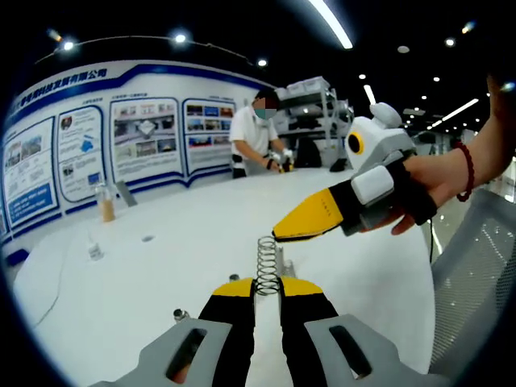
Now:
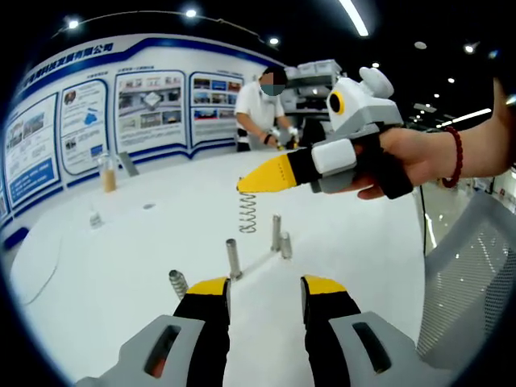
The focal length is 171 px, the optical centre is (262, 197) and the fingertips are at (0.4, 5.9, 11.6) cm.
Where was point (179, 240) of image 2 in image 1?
[181, 274]
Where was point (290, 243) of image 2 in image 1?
[294, 270]
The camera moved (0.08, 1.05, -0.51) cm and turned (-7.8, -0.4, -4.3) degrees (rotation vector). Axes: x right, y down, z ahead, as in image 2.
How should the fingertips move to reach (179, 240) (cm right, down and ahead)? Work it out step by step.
In image 1: (181, 274)
Lens distortion: too large to triangulate
Depth by eye: about 27.4 cm
Right of the camera: about -14.8 cm
Down from the camera: about 7.7 cm
Offset = (right, down, depth) - fingertips = (-14.8, 7.7, 27.4) - (0.4, 5.9, 11.6) = (-15.2, 1.8, 15.8) cm
Would the fingertips close on that exact spot? no
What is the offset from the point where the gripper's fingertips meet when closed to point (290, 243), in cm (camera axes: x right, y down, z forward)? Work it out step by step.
In image 1: (294, 270)
Lens distortion: small
With the camera's turn undone = (294, 270) rotated by (7.8, 0.4, 4.3) degrees = (289, 246)
Disparity in y = 246 - 243 = 3 px, too small to triangulate
Depth by eye: about 25.7 cm
Right of the camera: about 4.4 cm
Down from the camera: about 7.0 cm
Offset = (right, down, depth) - fingertips = (4.4, 7.0, 25.7) - (0.4, 5.9, 11.6) = (4.0, 1.1, 14.1) cm
Would the fingertips close on that exact spot? no
